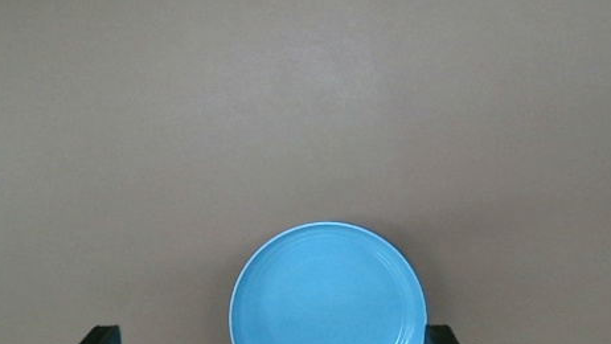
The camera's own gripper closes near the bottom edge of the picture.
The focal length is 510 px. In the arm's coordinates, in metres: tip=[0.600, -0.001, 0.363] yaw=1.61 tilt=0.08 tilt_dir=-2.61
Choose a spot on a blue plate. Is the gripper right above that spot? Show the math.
Blue plate: at (327, 308)
Going straight down, the gripper lands at: (310, 194)
Gap right in the picture: about 0.015 m
Gap up in the picture: about -0.119 m
Picture right, in the arm's axes = (cos(yaw), sin(yaw)) = (cos(1.61), sin(1.61)) = (-0.039, 0.999)
Picture up, in the arm's axes = (-sin(yaw), cos(yaw)) = (-0.999, -0.039)
Move = gap right * picture right + gap up * picture up = 0.015 * (-0.039, 0.999) + (-0.119) * (-0.999, -0.039) = (0.118, 0.020) m
New position = tip + move = (0.600, -0.001) + (0.118, 0.020) = (0.718, 0.019) m
Distance to move = sqrt(0.118^2 + 0.020^2) = 0.120 m
Lined up (within 0.02 m)? 0.120 >= 0.02, so no
